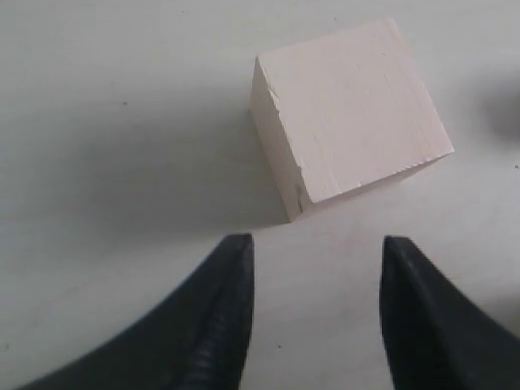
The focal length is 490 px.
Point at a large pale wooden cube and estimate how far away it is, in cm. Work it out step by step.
Position in the image: (347, 118)
Edges: (314, 39), (372, 186)
Size in the image = √((372 − 314)² + (186 − 39)²) = 158 px
Physical size ≈ 8.1 cm
Distance = focal length × physical size ÷ size in the image = 490 × 8.1 ÷ 158 = 25.1 cm
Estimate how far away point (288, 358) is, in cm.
28.1
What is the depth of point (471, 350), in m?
0.072
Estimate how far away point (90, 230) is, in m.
0.281
